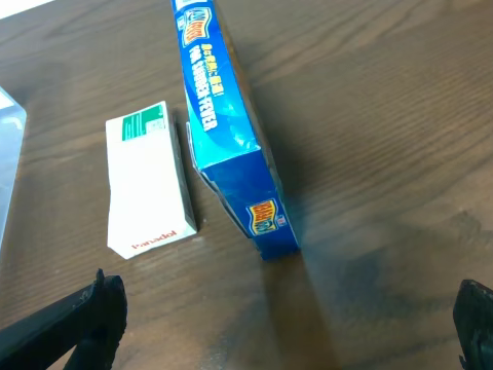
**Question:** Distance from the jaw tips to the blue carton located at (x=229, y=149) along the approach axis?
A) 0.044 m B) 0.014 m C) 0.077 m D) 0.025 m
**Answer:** A

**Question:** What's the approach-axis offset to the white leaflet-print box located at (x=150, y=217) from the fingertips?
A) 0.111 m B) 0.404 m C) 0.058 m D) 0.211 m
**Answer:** A

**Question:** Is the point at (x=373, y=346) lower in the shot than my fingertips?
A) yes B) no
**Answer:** A

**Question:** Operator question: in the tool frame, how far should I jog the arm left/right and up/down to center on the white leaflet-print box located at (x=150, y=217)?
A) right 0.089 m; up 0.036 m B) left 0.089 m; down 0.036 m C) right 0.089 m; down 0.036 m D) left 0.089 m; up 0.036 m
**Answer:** B

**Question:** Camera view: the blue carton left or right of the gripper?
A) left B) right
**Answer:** A

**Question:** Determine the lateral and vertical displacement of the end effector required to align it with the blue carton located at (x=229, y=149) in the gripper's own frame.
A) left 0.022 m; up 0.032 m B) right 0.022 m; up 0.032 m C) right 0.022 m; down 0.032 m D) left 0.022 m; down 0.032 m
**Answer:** A

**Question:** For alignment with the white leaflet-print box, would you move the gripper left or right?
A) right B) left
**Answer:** B

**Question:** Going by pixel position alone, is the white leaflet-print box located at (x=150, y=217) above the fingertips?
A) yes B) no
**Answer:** A

